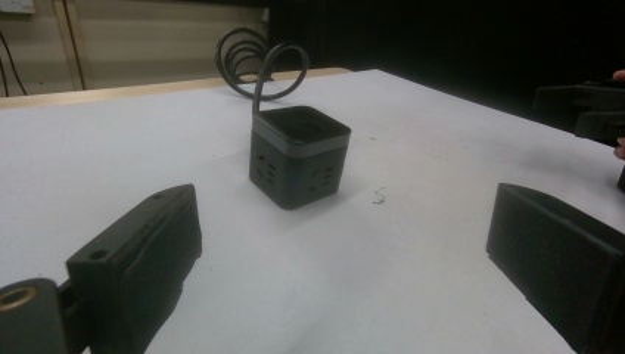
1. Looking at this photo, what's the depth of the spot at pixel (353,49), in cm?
about 109.4cm
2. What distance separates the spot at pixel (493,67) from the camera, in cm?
about 69.8cm
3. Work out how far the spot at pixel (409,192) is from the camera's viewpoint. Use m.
about 0.288m
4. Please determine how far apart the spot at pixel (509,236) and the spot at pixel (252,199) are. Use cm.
about 18.7cm
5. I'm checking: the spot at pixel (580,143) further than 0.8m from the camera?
no
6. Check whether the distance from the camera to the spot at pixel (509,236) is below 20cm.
yes
